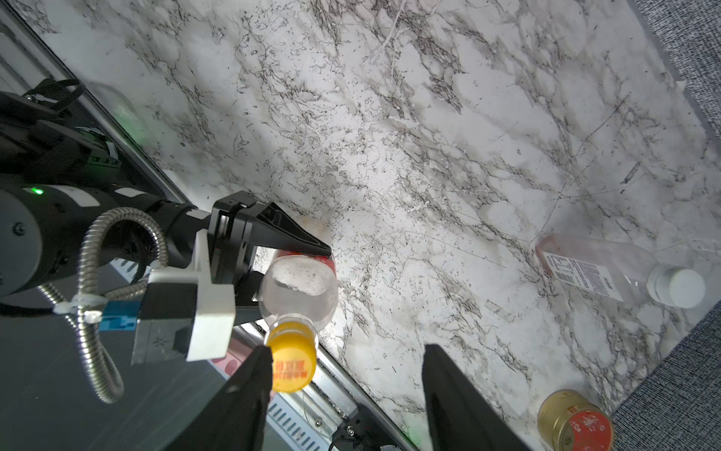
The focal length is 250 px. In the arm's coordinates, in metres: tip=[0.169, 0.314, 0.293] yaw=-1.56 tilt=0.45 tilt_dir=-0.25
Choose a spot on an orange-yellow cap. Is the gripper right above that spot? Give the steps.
Orange-yellow cap: pixel (291, 339)
Going straight down, the gripper lands at: (335, 276)
Gap right in the picture ≈ -0.028 m
Gap up in the picture ≈ -0.013 m
Picture right, in the arm's axes = (cos(yaw), sin(yaw)) = (cos(-1.56), sin(-1.56)) = (0.011, -1.000)
Picture up, in the arm's axes = (-sin(yaw), cos(yaw)) = (1.000, 0.011)
Move = gap right × picture right + gap up × picture up = -0.028 × (0.011, -1.000) + (-0.013) × (1.000, 0.011) = (-0.013, 0.028) m
New position = tip + move = (0.169, 0.314) + (-0.013, 0.028) = (0.156, 0.342) m
Distance to move = √((-0.013)² + 0.028²) = 0.031 m
Lined up (within 0.02 m)? 0.031 ≥ 0.02, so no
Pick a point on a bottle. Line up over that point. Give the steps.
Bottle: pixel (301, 277)
Going straight down, the gripper lands at: (335, 276)
Gap right in the picture ≈ -0.028 m
Gap up in the picture ≈ 0.003 m
Picture right, in the arm's axes = (cos(yaw), sin(yaw)) = (cos(-1.56), sin(-1.56)) = (0.011, -1.000)
Picture up, in the arm's axes = (-sin(yaw), cos(yaw)) = (1.000, 0.011)
Move = gap right × picture right + gap up × picture up = -0.028 × (0.011, -1.000) + 0.003 × (1.000, 0.011) = (0.003, 0.028) m
New position = tip + move = (0.169, 0.314) + (0.003, 0.028) = (0.172, 0.342) m
Distance to move = √(0.003² + 0.028²) = 0.028 m
Lined up to begin with (within 0.02 m)? 0.028 ≥ 0.02, so no
